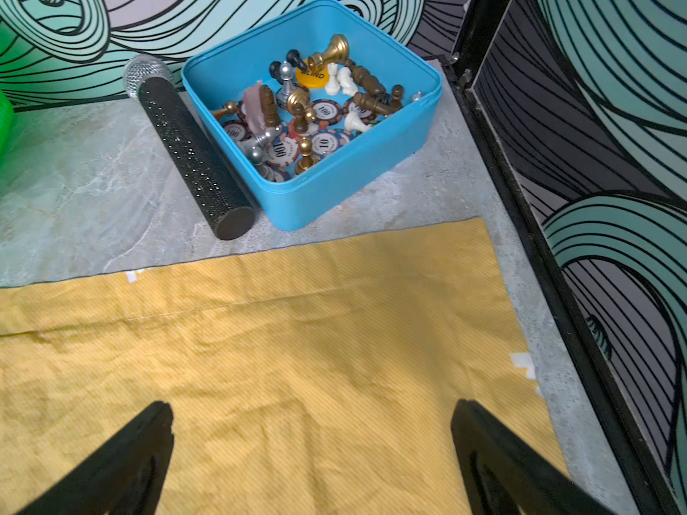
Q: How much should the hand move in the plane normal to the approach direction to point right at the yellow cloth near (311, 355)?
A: Go 0.1 in to the right and 2.8 in down.
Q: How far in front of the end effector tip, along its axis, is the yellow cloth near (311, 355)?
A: 3.9 in in the pointing direction.
